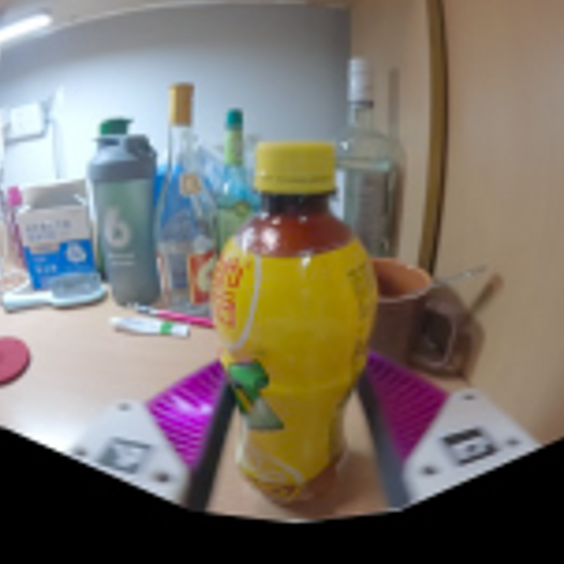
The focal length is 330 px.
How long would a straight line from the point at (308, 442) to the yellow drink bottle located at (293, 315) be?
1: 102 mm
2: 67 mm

2: 67 mm

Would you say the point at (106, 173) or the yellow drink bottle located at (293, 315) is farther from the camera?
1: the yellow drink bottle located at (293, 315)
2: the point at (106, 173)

2: the point at (106, 173)

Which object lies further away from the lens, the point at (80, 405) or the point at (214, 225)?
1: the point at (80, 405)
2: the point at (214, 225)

2: the point at (214, 225)

